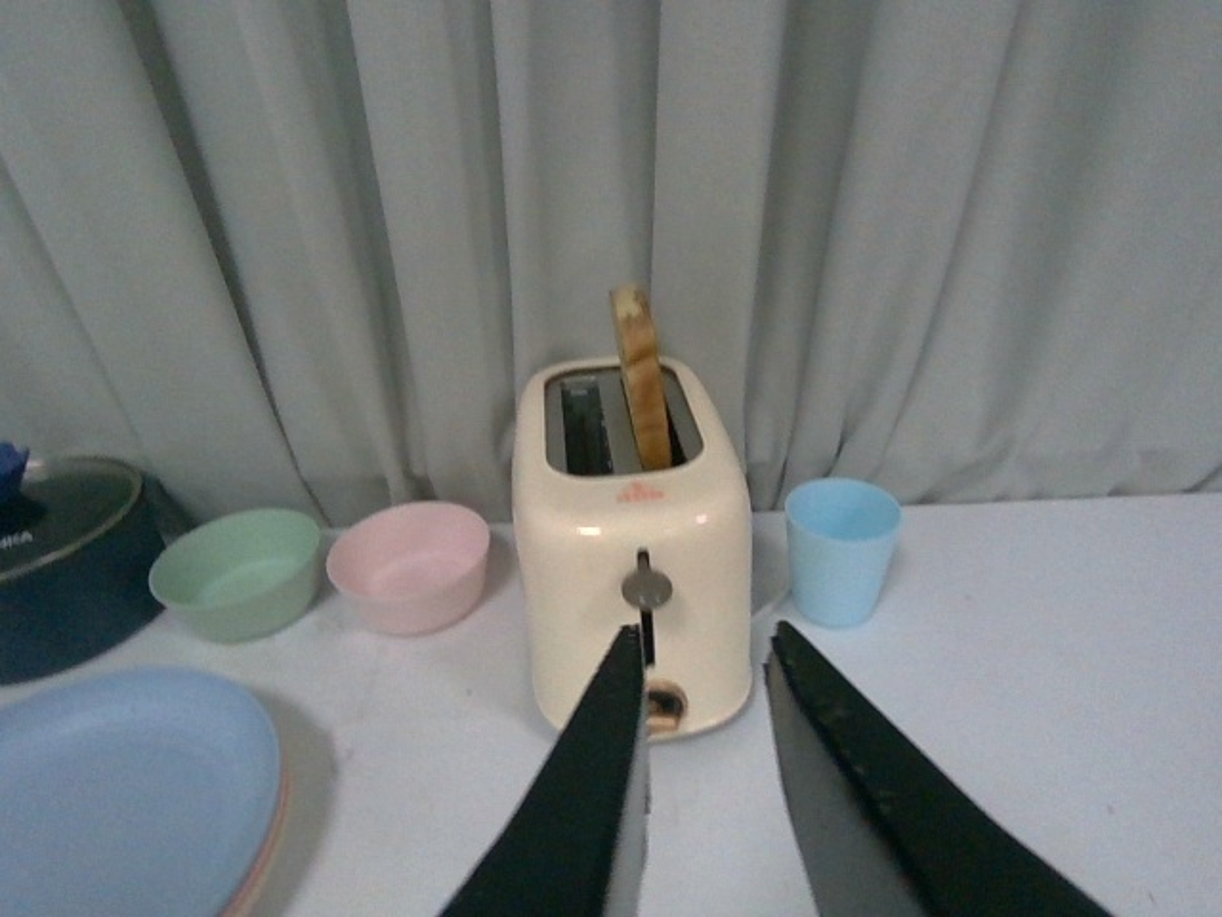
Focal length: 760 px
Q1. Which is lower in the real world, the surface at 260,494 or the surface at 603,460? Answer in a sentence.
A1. The one that's lower is the surface at 260,494.

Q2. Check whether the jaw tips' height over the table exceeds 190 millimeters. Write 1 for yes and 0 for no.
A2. 1

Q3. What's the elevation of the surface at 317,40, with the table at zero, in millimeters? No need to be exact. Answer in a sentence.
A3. The surface at 317,40 is 371 millimeters above the table.

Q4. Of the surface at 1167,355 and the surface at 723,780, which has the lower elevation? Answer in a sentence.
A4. Of the surface at 1167,355 and the surface at 723,780, the surface at 723,780 is lower.

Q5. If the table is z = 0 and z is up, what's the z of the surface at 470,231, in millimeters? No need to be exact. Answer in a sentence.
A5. Measured up from the table, the surface at 470,231 is at 258 millimeters.

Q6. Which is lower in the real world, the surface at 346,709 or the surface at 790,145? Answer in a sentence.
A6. The one that's lower is the surface at 346,709.

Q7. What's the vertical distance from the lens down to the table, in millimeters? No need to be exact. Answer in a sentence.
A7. The lens's height over the table is 376 millimeters.

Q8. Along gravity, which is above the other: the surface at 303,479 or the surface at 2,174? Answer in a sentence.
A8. The one that's higher is the surface at 2,174.

